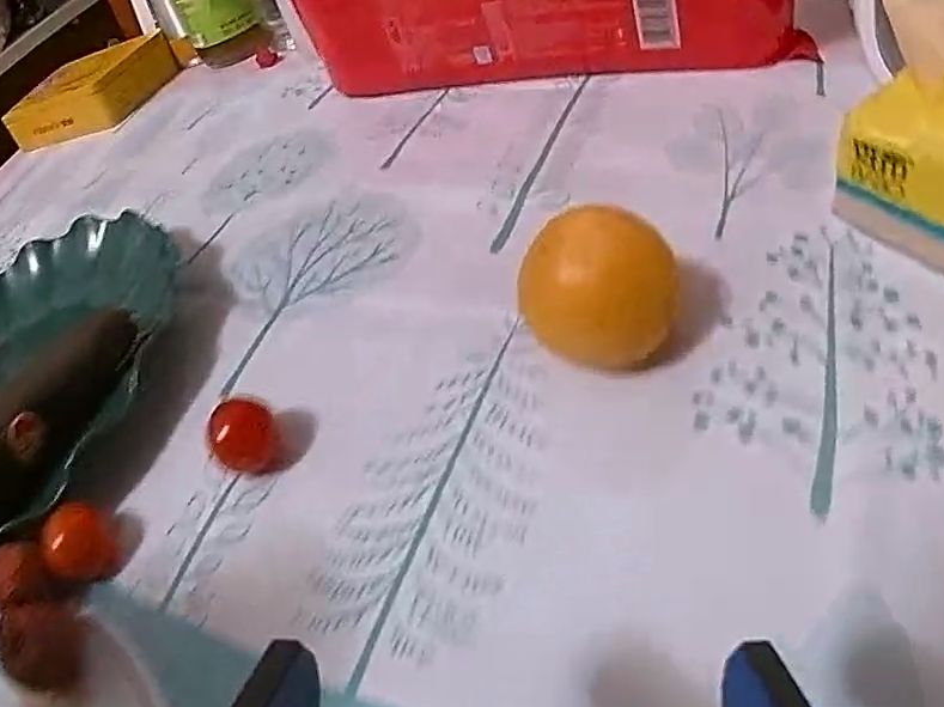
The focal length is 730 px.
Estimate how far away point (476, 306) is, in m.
0.277
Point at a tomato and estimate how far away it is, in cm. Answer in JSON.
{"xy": [241, 432], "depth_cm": 23.6}
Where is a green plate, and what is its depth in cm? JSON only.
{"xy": [121, 260], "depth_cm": 33.7}
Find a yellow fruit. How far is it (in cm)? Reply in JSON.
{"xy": [600, 270], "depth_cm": 21.3}
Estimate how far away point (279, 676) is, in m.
0.103
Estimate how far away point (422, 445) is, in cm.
24.3
